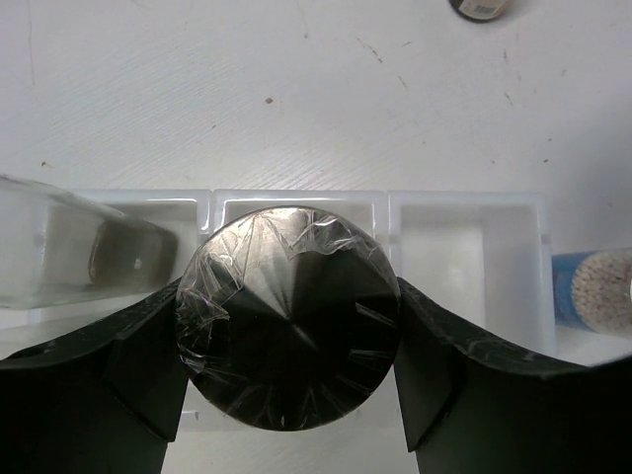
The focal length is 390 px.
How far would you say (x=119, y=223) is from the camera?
0.842 feet

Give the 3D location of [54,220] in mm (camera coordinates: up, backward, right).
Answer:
(10, -182, -120)

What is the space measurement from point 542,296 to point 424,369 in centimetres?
22.4

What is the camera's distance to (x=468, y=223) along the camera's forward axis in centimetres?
34.9

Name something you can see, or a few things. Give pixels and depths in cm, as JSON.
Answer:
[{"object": "silver-capped shaker", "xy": [288, 316], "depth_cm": 10.5}]

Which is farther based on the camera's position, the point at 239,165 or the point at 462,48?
the point at 462,48

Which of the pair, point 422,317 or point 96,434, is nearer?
point 96,434

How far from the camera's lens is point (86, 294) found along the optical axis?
217 mm

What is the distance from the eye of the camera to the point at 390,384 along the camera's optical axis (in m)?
0.336

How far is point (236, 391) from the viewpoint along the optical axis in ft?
0.347

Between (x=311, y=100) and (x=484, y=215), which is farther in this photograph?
(x=311, y=100)

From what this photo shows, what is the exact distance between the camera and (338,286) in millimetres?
108

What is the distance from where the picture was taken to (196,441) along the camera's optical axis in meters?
0.325

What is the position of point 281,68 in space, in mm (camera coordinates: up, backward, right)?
(161, -361, -25)

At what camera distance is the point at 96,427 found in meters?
0.075

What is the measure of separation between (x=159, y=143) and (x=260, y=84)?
107 mm

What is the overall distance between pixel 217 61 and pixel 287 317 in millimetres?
324

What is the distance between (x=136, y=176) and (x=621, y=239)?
453mm
